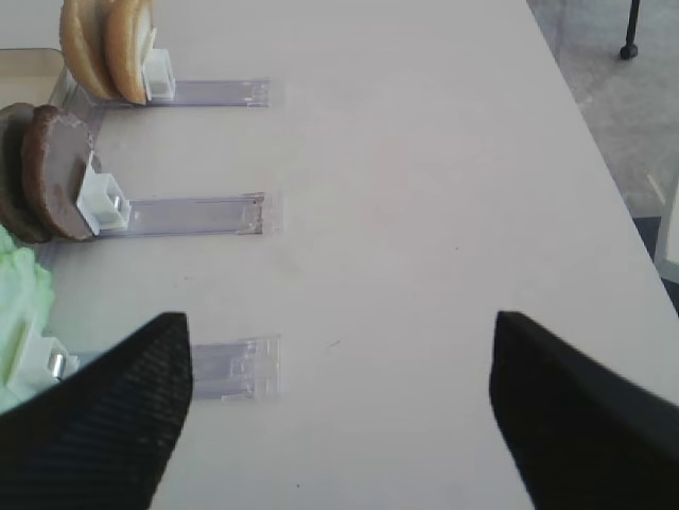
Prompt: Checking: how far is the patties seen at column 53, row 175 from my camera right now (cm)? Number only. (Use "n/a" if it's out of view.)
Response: 28.3

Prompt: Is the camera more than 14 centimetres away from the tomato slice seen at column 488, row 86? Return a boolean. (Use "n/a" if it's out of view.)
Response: n/a

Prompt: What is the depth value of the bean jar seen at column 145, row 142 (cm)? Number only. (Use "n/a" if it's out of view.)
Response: n/a

